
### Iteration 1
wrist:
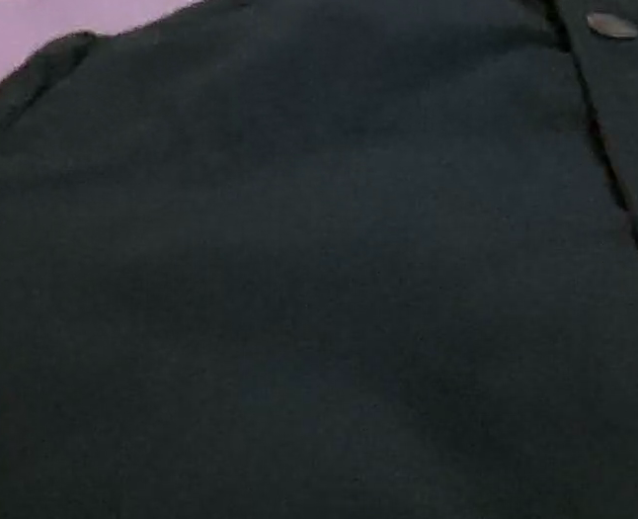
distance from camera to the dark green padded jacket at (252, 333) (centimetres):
14

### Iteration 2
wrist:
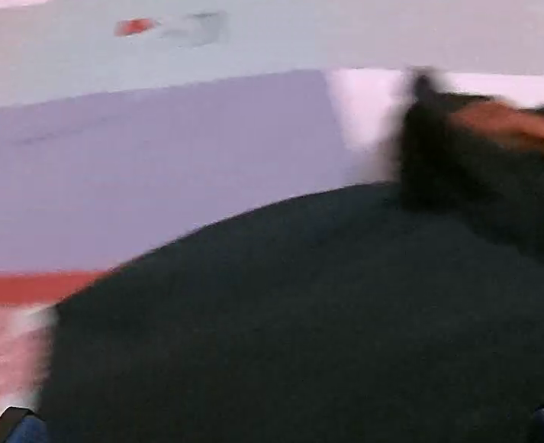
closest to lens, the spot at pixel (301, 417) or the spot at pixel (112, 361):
spot at pixel (301, 417)

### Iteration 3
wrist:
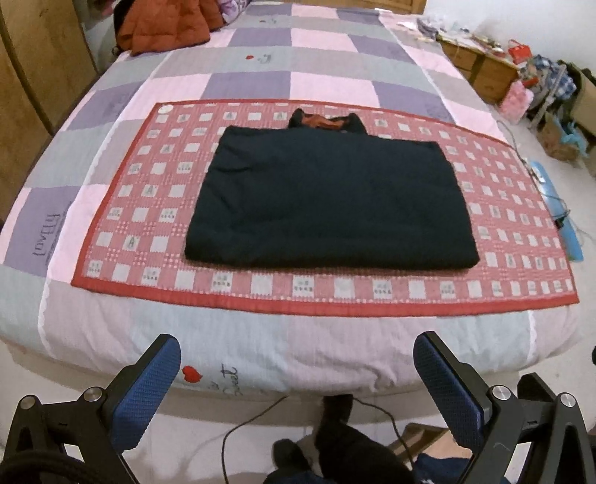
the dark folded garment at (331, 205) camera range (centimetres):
52
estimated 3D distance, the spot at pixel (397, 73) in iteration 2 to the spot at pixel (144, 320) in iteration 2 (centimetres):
25
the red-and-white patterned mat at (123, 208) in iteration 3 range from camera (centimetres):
52
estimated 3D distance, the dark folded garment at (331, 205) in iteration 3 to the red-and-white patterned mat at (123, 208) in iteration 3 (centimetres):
55
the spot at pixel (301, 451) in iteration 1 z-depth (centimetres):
12
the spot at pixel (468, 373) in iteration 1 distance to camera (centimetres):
12
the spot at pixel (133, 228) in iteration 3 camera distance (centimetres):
50
